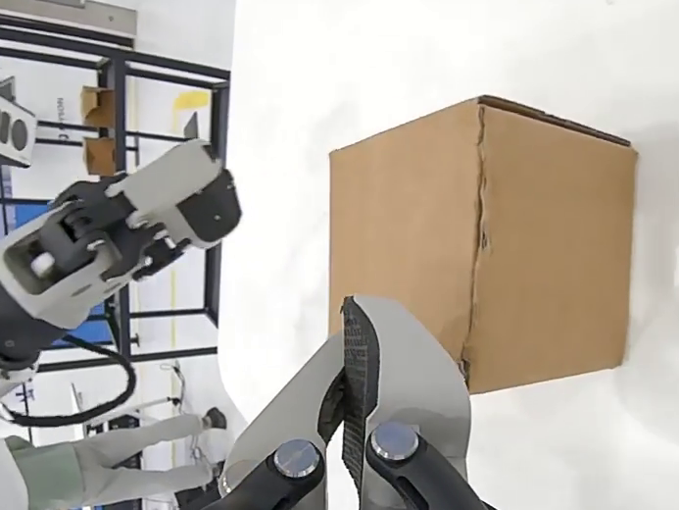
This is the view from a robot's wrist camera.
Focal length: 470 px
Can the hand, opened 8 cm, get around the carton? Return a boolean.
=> false
